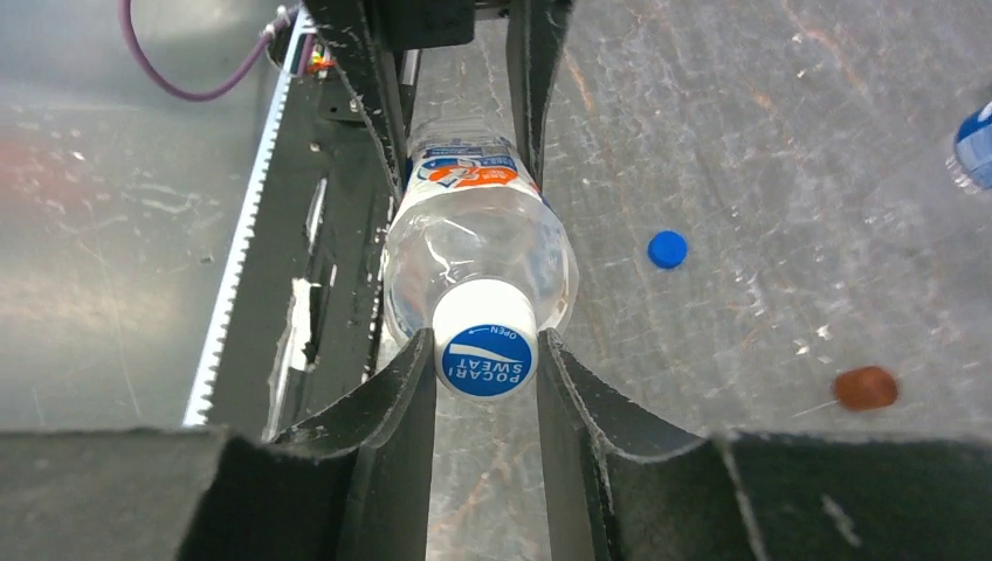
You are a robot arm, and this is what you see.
With only the camera's flash as light, would the blue cap at [666, 248] receive less flash light than the bottle at [480, 279]? -> yes
If a background remover erased everything farther away than the nearer of the blue cap at [666, 248] and the bottle at [480, 279], would the blue cap at [666, 248] survive? -> no
Which way, right or left in the camera view, would the blue cap at [666, 248] need to slide to close the horizontal gap with the bottle at [480, 279]? -> left
Which sits closer to the frame's left border: the bottle at [480, 279] or the blue cap at [666, 248]? -> the bottle
